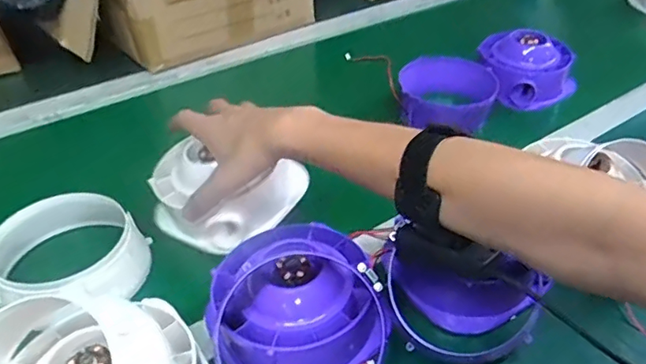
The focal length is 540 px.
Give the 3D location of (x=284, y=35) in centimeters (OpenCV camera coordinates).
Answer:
(-5.8, -22.8, 87.1)

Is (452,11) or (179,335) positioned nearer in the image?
(179,335)

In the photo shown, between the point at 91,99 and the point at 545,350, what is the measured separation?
0.634 metres

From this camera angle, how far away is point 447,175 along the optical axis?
1.075 feet

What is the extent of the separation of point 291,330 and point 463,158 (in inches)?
7.23

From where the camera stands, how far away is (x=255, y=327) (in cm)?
40.7

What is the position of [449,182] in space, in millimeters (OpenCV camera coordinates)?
(78, 1, 324)

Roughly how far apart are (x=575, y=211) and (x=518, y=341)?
0.183 m

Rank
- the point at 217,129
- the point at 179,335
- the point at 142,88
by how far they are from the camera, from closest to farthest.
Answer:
the point at 179,335, the point at 217,129, the point at 142,88

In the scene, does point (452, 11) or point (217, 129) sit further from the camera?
point (452, 11)

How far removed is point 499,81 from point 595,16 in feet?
2.495

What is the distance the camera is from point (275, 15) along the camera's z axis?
2.821 ft

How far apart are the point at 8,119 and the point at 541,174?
0.656m

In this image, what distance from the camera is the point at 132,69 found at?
34.11 inches

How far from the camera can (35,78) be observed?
83.0 cm

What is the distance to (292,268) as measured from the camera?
425 millimetres

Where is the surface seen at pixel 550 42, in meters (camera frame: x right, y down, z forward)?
(0.320, -0.195, 0.736)

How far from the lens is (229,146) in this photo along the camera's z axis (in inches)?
18.64

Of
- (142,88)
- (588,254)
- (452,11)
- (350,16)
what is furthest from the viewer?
(452,11)

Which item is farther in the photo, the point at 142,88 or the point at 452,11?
the point at 452,11

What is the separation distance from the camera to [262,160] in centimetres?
43.6

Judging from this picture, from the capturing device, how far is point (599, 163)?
0.501 meters

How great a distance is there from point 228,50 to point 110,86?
169 mm
